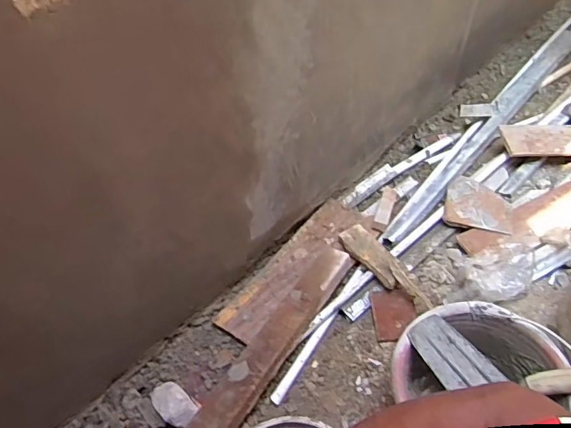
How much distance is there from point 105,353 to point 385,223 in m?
0.578

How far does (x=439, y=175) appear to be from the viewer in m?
1.106

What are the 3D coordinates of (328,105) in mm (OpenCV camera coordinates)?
(75, -192, 889)

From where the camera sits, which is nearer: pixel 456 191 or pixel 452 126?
pixel 456 191

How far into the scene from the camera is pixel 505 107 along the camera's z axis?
1262 millimetres

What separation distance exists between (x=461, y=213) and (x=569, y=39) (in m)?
0.811

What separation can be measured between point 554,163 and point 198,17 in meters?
0.942

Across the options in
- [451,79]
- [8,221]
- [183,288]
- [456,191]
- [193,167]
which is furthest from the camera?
[451,79]

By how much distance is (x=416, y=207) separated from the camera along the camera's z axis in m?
1.041

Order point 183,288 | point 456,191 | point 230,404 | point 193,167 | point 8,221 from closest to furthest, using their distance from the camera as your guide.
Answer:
1. point 8,221
2. point 193,167
3. point 230,404
4. point 183,288
5. point 456,191

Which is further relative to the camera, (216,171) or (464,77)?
(464,77)

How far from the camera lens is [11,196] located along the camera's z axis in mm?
503

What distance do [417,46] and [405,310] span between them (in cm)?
53.1

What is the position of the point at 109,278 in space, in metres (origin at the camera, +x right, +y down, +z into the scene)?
(-0.234, 0.087, 0.680)

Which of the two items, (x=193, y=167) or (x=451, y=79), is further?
(x=451, y=79)

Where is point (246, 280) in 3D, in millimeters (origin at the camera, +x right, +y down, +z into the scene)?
(-76, 128, 981)

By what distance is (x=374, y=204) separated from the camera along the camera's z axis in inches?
43.66

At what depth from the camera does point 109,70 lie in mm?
520

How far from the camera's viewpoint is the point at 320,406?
832 millimetres

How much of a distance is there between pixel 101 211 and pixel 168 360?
376 millimetres

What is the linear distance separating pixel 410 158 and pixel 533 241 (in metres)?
0.334

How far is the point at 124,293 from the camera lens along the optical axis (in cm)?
72.6

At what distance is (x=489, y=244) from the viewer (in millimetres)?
995
